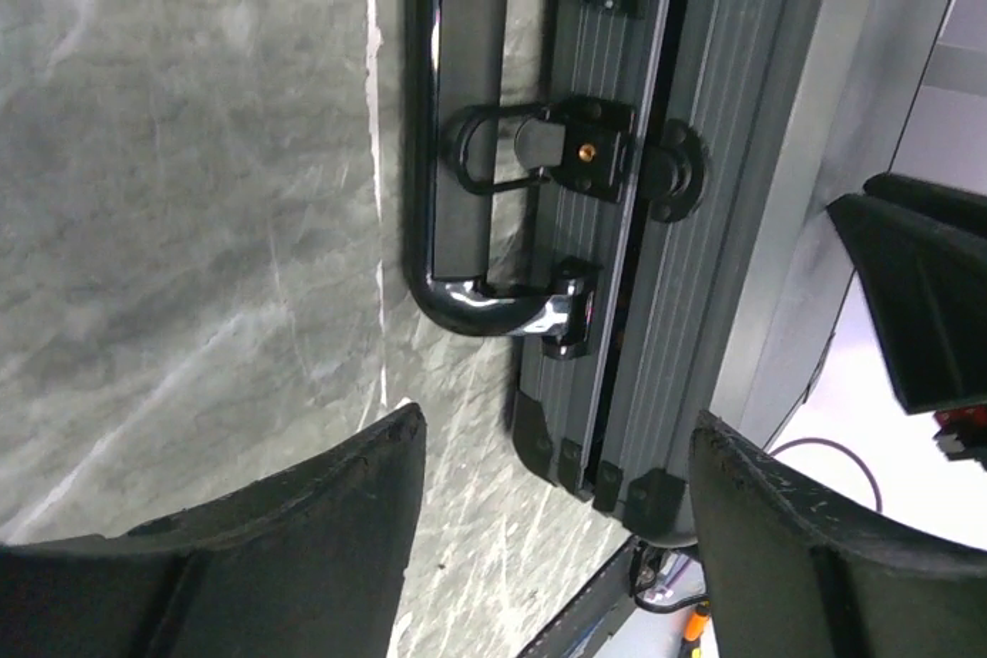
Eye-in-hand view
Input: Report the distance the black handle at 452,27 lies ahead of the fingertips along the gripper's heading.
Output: Approx. 3.7 inches
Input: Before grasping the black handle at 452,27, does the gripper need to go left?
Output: Yep
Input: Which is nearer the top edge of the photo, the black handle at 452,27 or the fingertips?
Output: The black handle at 452,27
